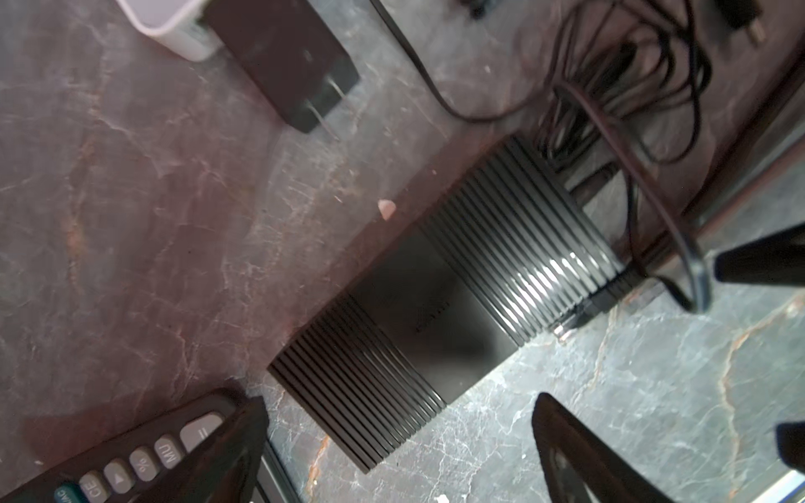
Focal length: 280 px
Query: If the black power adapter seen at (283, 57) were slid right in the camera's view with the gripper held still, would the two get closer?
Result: Yes
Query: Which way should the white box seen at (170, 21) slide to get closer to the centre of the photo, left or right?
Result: Right
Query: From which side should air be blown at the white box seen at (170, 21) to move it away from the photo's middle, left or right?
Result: Right
